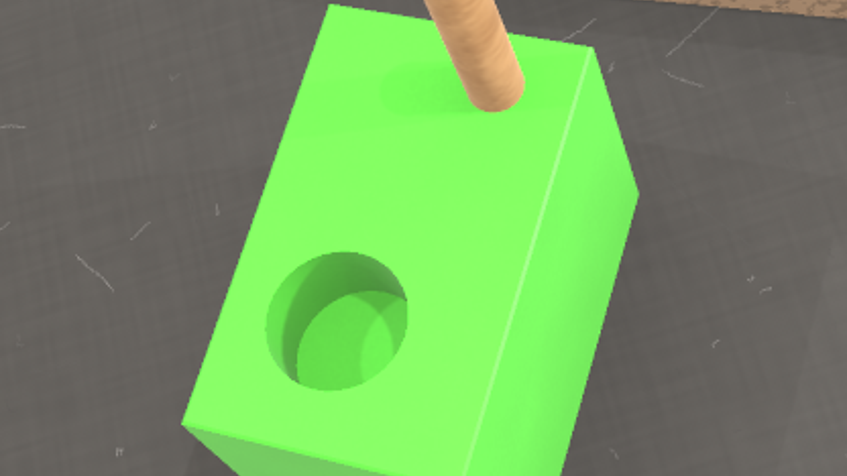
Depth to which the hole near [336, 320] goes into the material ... 0.017m
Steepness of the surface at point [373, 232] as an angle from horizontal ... 0°
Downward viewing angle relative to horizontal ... 64°
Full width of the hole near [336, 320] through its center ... 0.023m
